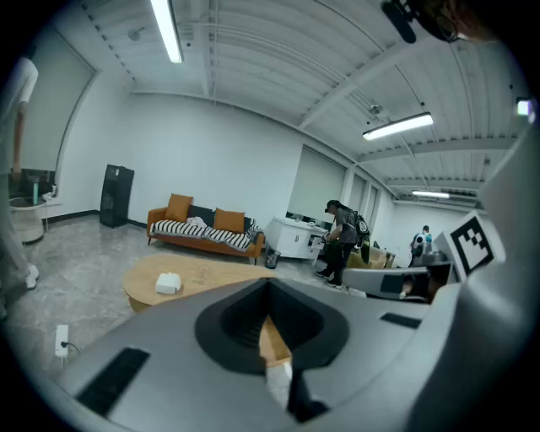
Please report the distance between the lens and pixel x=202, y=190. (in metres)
2.10 m

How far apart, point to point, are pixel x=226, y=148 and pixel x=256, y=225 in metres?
1.52 m

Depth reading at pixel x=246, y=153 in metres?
2.24 m

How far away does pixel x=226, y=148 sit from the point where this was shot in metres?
2.12 m

